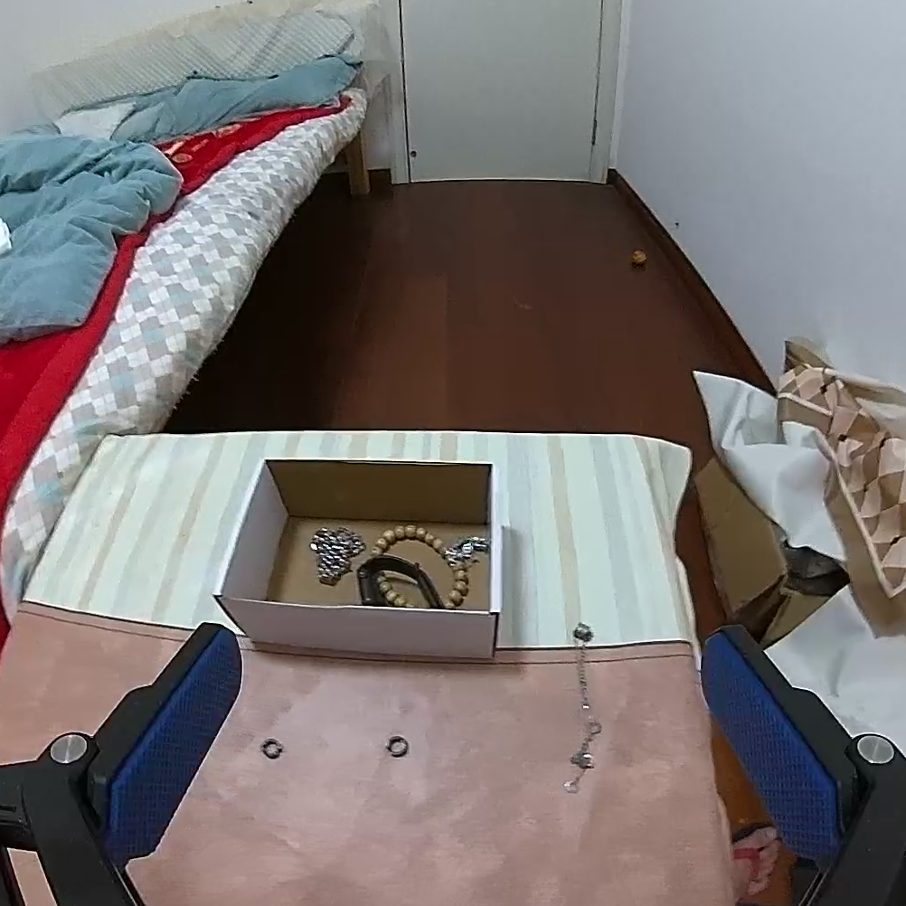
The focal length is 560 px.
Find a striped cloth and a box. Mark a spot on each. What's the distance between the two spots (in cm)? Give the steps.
Striped cloth: pixel (145, 531), depth ≈ 44.0 cm
Box: pixel (466, 489), depth ≈ 41.6 cm
Offset across the image ≈ 29.3 cm
Depth offset = 44.0 − 41.6 = 2.4 cm
Total distance = √(offset across the image² + depth offset²) = √(29.3² + 2.4²) = 29.4 cm
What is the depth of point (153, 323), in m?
0.639
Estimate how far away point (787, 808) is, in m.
0.067
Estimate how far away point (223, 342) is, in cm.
139.0
